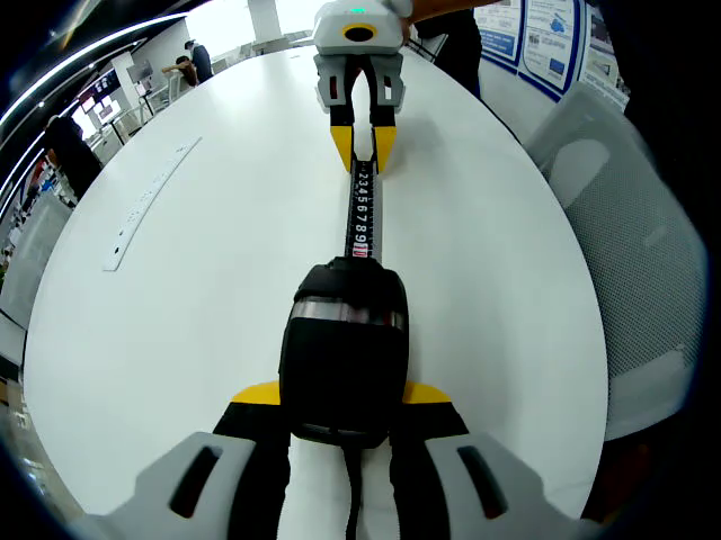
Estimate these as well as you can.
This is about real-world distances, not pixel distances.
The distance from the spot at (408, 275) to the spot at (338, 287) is 10.6 cm.
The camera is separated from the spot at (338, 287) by 8.1 cm.
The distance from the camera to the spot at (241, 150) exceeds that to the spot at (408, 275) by 10.2 cm.
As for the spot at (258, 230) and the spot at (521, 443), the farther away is the spot at (258, 230).
